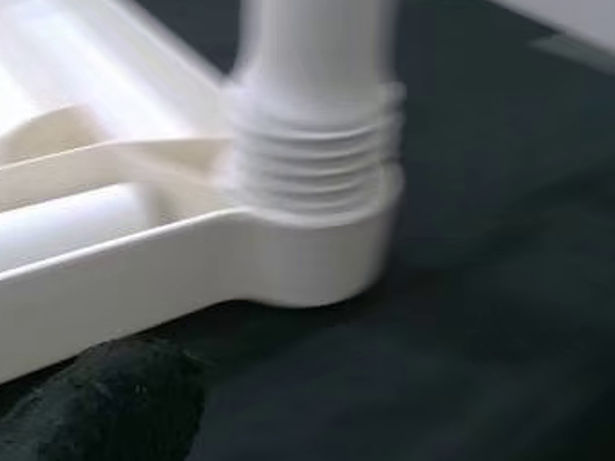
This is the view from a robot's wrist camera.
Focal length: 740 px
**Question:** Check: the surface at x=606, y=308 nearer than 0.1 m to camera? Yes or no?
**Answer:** no

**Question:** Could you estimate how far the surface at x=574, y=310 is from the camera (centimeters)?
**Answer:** 24 cm

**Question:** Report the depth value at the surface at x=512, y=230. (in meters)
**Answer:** 0.27 m

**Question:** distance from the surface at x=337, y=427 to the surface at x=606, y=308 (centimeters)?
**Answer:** 11 cm

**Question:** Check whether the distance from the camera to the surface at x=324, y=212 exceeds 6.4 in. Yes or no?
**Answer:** yes

